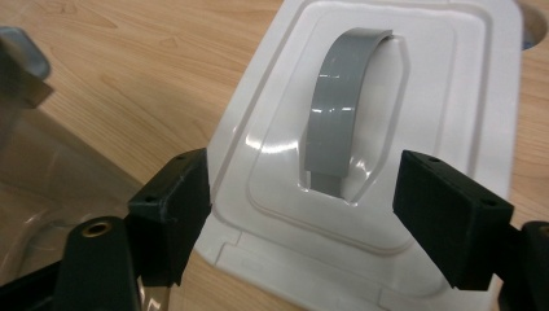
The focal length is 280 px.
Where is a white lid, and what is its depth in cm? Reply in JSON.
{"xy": [325, 249], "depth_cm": 15.8}
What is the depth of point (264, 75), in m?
0.211
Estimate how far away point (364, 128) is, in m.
0.181
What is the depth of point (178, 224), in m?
0.074
